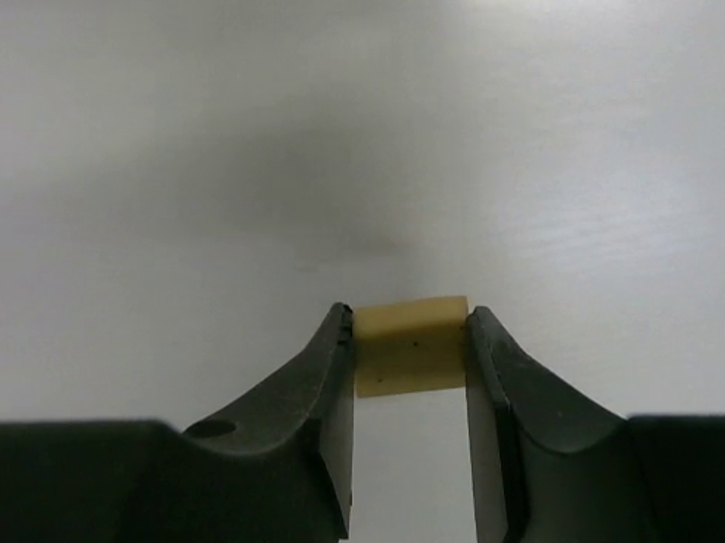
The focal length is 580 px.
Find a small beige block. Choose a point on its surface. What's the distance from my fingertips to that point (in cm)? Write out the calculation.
Where the fingertips would meet: pixel (413, 318), depth ≈ 14.9 cm
Small beige block: pixel (408, 342), depth ≈ 13.7 cm
Ahead = object depth - fingertip depth = 13.7 - 14.9 = -1.2 cm
Right of the fingertips ≈ -0.1 cm
Down from the fingertips ≈ 0.4 cm
Total distance = √(ahead² + right² + down²) = √((-1.2)² + (-0.1)² + 0.4²) = 1.3 cm
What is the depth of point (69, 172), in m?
0.169
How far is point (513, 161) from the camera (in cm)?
17.1
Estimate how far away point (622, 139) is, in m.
0.169
